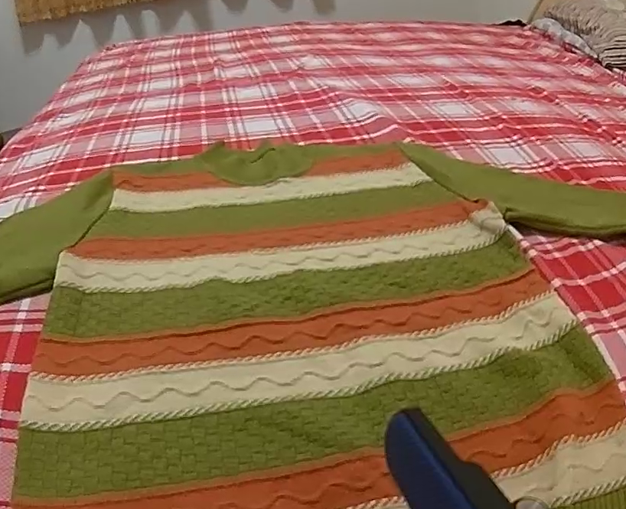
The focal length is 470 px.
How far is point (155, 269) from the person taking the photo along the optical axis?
372mm

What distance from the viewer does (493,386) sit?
0.975ft

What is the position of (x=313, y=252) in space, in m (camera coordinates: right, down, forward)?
(0.000, -0.002, 0.403)

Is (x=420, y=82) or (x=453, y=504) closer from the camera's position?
(x=453, y=504)

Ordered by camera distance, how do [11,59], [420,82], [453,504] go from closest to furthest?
[453,504], [420,82], [11,59]

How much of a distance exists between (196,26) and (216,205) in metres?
2.01

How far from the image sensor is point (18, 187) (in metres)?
0.51

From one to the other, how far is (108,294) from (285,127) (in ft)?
1.30

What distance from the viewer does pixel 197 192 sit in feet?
1.59

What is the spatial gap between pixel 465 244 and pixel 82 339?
335mm

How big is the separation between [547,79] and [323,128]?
0.66 metres

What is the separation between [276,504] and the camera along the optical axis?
9.27 inches

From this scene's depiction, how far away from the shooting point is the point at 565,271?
40.0cm

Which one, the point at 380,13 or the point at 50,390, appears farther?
the point at 380,13

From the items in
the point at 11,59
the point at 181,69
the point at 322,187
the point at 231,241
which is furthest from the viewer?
the point at 11,59

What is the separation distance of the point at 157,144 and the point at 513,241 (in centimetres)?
46.0

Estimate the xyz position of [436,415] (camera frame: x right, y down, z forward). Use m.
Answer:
(0.083, 0.098, 0.280)

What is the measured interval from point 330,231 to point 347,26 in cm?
122.3

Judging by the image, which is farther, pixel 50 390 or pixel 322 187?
pixel 322 187

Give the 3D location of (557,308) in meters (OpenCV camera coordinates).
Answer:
(0.205, 0.040, 0.348)

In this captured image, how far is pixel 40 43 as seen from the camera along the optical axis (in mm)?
1912

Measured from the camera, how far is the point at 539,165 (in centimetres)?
57.4

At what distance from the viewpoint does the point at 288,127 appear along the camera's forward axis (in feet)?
2.15
